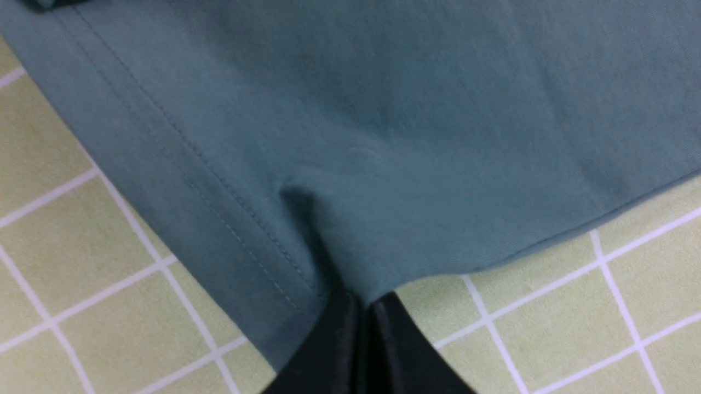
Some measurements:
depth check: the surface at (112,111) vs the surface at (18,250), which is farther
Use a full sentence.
Between the surface at (112,111) and the surface at (18,250), the more distant from the lens is the surface at (18,250).

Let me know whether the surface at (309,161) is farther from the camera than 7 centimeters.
Yes

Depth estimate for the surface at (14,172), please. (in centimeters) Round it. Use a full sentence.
The camera sees the surface at (14,172) at a depth of 17 centimeters.

